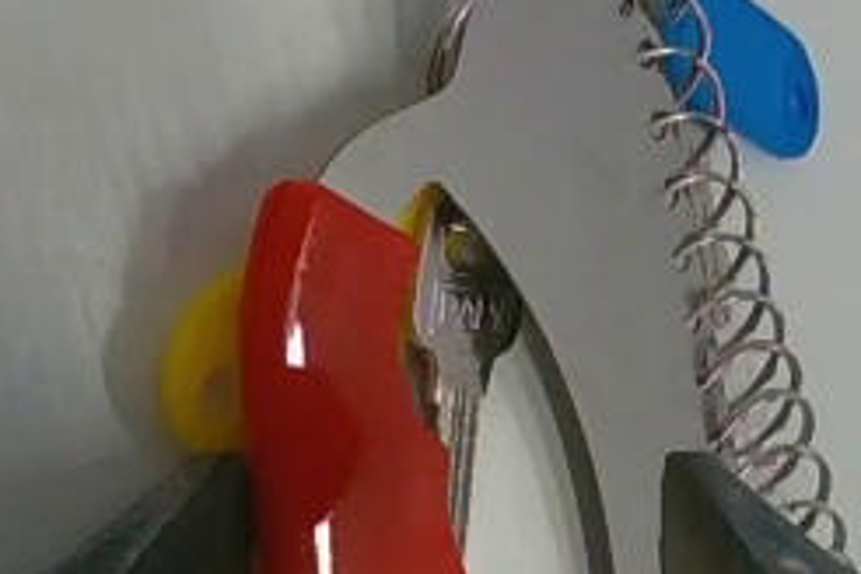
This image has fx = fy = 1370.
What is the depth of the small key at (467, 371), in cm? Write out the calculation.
Physical size ≈ 3.8 cm
Endpoints: (467, 222), (467, 530)
Size in the image = 530 − 222 = 308 px
Distance from the camera = focal length × physical size ÷ size in the image = 1370 × 3.8 ÷ 308 = 16.9 cm
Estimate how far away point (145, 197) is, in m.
0.138
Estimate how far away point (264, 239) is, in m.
0.139
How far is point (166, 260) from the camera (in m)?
0.140
